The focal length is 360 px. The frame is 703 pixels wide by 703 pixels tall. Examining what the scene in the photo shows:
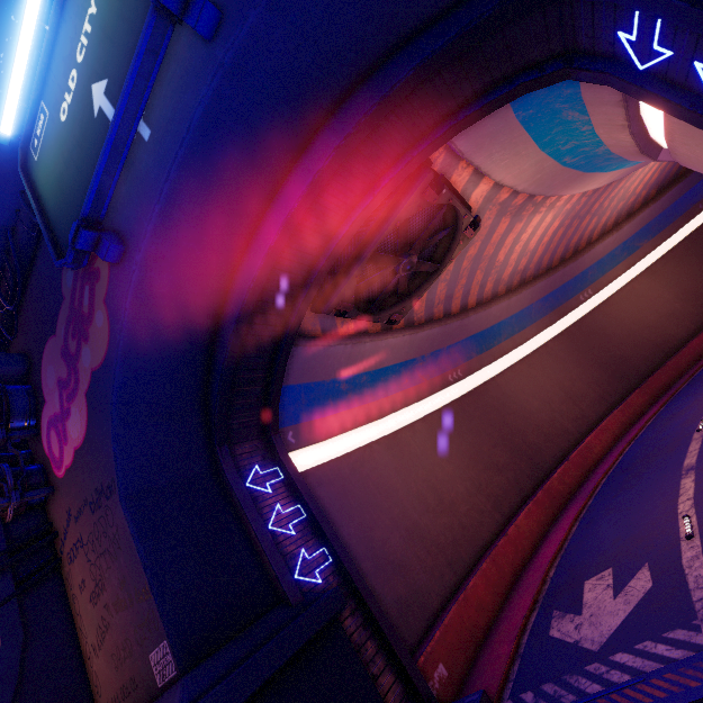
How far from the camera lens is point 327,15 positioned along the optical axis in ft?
20.8

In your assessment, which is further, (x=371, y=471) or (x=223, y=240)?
(x=371, y=471)

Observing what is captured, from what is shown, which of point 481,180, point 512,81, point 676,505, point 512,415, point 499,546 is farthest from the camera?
point 512,415

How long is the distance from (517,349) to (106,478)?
26.3 metres

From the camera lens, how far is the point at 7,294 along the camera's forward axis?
12.8 m

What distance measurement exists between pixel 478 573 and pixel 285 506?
804cm

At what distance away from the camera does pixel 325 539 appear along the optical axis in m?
10.8

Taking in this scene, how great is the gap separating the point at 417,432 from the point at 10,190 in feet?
64.5

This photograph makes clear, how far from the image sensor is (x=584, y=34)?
678cm

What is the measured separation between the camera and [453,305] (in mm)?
21716

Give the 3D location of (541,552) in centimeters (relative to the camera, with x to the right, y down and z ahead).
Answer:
(782, 829, 1478)

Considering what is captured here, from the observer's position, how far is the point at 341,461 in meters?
14.6

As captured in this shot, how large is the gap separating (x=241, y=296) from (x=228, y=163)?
3317 millimetres

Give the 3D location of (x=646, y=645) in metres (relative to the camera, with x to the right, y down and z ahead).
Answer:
(5.66, 5.65, 6.90)

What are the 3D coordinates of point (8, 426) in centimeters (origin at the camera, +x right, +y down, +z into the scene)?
(-1079, 238, 1133)

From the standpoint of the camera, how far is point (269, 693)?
7.05 meters

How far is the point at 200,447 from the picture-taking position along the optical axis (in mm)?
10336

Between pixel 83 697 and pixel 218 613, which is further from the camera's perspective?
pixel 83 697

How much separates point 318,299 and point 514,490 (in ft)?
47.7

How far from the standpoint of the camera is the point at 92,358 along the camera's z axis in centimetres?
934

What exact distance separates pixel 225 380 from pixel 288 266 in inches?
151

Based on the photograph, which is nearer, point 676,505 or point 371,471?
point 676,505

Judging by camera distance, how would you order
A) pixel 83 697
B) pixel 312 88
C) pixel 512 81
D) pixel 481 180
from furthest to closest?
pixel 481 180
pixel 83 697
pixel 512 81
pixel 312 88
